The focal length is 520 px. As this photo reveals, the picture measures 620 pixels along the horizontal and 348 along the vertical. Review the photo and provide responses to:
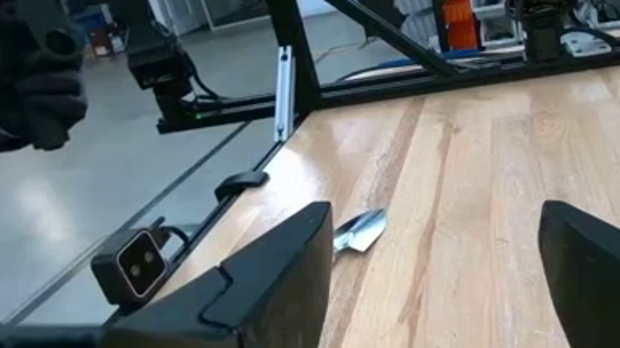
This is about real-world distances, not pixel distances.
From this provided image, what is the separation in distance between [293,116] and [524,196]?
410 mm

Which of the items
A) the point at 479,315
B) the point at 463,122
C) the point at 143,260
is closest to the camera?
the point at 479,315

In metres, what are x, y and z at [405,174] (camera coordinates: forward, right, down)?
(0.540, 0.102, 0.000)

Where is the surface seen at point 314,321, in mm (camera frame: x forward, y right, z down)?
(93, 1, 25)

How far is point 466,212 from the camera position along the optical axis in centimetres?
43.9

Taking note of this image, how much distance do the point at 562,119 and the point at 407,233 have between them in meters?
0.25

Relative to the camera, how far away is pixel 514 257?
367 millimetres

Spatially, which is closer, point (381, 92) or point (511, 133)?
point (511, 133)

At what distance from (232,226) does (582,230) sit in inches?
18.87

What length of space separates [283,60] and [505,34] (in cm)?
176.8

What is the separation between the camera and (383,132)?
66.4 cm

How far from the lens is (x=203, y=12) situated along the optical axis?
4698 millimetres

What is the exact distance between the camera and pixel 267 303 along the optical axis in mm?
70

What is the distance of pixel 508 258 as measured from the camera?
367 mm

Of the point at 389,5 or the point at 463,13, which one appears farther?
the point at 389,5

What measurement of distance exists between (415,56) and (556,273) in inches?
26.60

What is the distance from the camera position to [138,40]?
830mm

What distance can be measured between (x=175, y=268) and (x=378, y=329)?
0.739 ft

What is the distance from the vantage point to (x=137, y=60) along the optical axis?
846mm

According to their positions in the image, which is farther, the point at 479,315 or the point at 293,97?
the point at 293,97

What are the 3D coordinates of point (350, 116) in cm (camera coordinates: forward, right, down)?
(75.8, 6.2, -8.5)

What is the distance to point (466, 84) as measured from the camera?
72.4 cm

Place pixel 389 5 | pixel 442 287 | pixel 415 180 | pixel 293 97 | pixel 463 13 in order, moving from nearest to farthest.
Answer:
pixel 442 287 < pixel 415 180 < pixel 293 97 < pixel 463 13 < pixel 389 5
